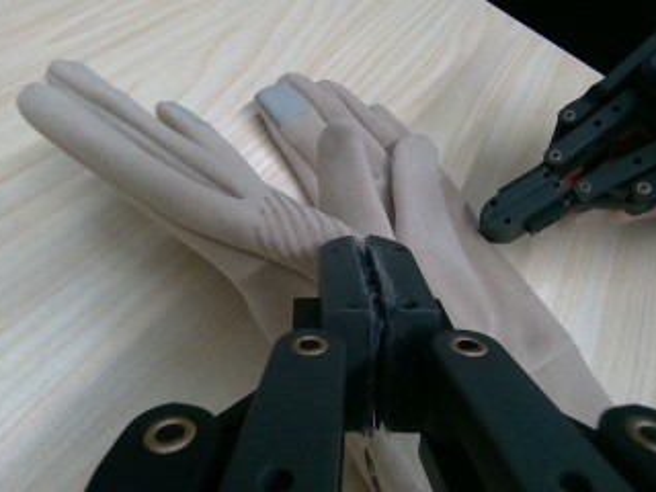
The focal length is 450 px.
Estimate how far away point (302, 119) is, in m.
0.232
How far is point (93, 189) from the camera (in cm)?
19.0
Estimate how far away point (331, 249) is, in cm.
11.0
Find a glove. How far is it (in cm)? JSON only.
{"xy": [495, 302], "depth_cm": 20.9}
